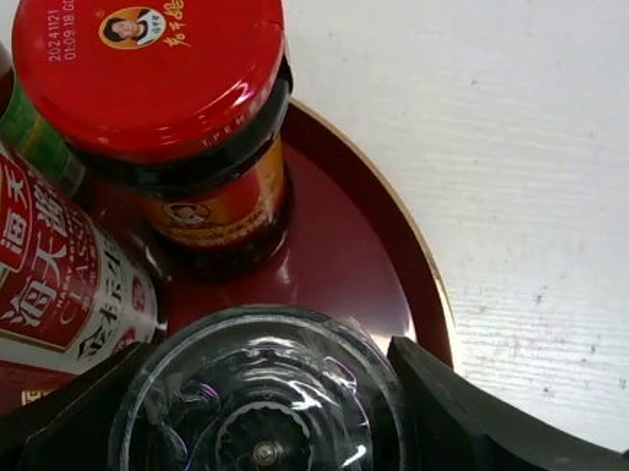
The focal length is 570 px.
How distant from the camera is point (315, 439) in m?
0.104

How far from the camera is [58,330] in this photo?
0.476 ft

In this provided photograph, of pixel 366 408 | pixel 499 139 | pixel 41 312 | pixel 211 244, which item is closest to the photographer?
pixel 366 408

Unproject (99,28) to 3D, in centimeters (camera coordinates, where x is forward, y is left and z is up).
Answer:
(13.6, 5.1, 4.9)

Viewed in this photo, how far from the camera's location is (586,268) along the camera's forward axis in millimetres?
264

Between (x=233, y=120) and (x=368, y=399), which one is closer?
(x=368, y=399)

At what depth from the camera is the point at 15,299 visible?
121 mm

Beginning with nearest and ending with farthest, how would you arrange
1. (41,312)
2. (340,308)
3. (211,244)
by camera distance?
(41,312), (211,244), (340,308)

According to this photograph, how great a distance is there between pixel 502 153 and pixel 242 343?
0.205m

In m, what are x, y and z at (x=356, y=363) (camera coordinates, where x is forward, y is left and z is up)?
(0.115, -0.008, -0.026)

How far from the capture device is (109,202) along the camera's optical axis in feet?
0.868

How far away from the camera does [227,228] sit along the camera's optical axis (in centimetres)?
19.9

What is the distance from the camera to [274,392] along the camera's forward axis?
0.356 feet

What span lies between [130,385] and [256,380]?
2.6cm

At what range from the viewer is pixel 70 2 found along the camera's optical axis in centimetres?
13.8

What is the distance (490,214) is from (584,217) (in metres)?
0.044

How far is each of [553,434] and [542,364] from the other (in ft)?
0.594

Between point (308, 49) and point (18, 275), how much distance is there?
0.703ft

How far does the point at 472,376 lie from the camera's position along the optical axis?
248 millimetres

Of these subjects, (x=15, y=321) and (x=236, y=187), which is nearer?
(x=15, y=321)

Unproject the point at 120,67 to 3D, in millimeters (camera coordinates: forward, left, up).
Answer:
(134, 45, 39)

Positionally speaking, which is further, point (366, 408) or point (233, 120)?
point (233, 120)

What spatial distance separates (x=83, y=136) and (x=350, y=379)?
8.2 cm
